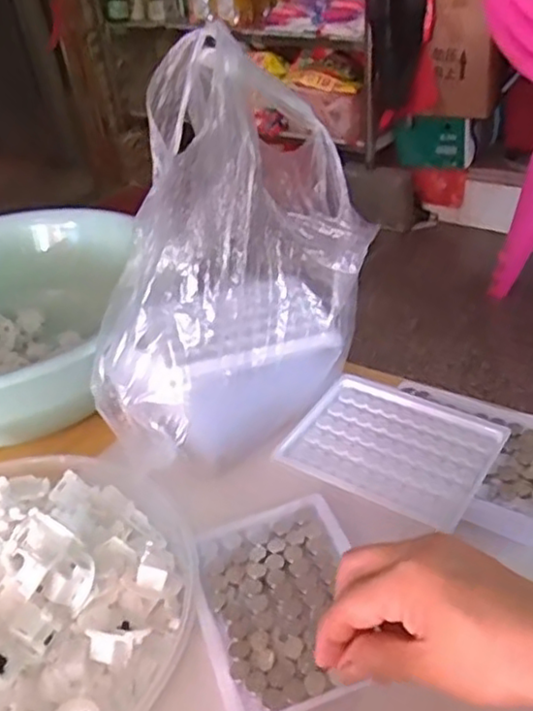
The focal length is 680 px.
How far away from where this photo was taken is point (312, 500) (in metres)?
0.44

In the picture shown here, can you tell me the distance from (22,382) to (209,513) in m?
0.16

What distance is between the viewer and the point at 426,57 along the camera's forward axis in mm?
2191

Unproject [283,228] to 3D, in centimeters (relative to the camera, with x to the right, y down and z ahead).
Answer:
(1.0, -7.7, 41.6)

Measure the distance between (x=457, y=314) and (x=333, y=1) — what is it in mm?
1104

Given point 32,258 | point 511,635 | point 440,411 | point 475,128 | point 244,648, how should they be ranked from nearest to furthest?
point 511,635 < point 244,648 < point 440,411 < point 32,258 < point 475,128

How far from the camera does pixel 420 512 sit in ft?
1.31

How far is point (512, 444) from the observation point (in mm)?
444

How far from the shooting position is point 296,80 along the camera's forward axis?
235.5 cm

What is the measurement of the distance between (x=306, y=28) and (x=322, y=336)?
2.19 m

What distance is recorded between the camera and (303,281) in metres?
0.43

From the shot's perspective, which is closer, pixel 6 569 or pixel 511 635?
pixel 511 635

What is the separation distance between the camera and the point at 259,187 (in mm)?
402

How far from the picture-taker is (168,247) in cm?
40.4

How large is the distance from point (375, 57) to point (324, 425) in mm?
2000

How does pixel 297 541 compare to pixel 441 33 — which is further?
pixel 441 33

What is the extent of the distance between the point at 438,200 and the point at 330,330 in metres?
2.11

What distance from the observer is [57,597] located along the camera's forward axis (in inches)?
14.56

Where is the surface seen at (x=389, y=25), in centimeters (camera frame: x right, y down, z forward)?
(37.7, -100.9, 210.2)

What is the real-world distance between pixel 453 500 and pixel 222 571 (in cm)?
14.5

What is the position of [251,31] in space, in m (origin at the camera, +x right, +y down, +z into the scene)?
(-0.054, -1.189, 2.541)

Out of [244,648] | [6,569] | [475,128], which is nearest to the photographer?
[244,648]

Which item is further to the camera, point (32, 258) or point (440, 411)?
point (32, 258)
